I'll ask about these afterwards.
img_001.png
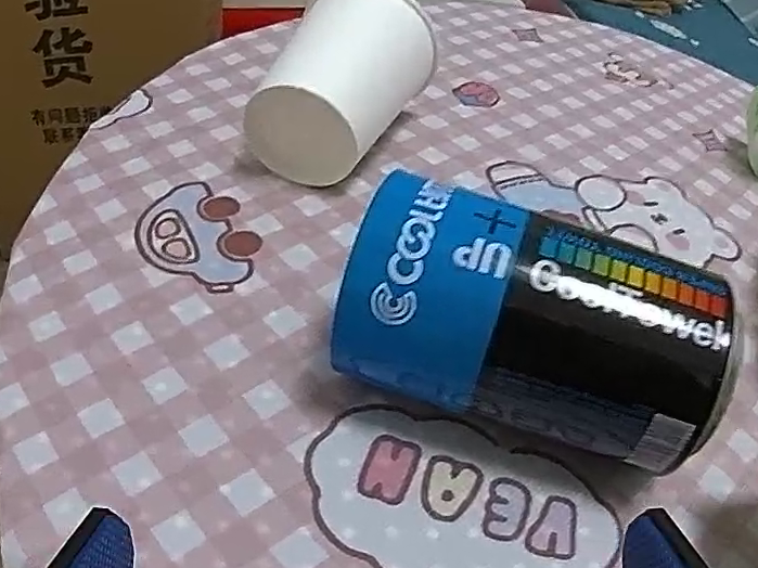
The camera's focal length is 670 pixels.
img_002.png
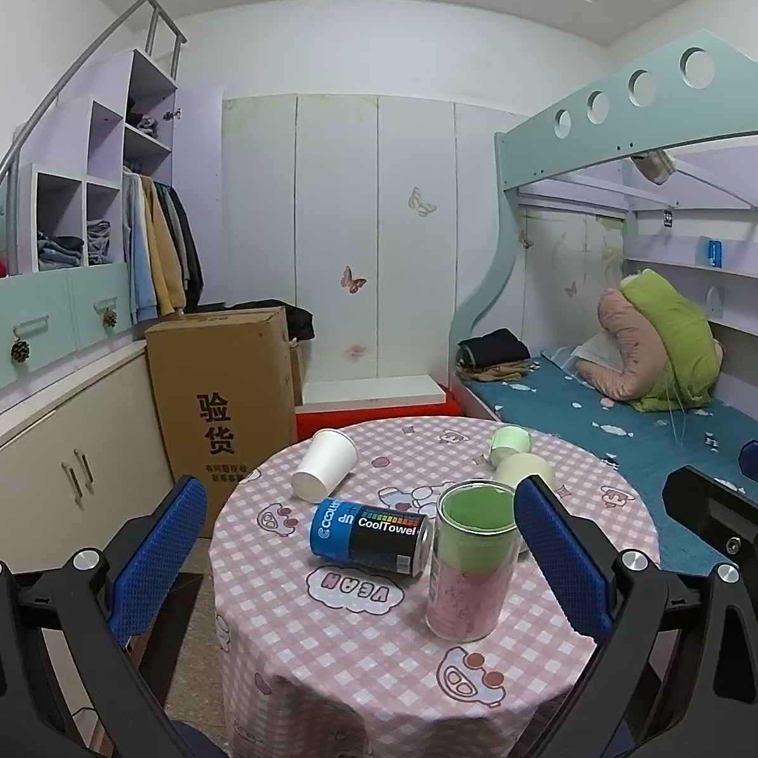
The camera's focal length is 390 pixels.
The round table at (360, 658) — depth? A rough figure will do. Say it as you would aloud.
Ten inches
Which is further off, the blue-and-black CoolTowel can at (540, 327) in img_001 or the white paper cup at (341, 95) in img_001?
The white paper cup
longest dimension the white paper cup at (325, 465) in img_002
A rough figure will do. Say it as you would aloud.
Four inches
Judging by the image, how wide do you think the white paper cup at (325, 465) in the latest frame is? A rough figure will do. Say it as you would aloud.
Two inches
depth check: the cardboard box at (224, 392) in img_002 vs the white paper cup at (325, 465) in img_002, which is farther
The cardboard box
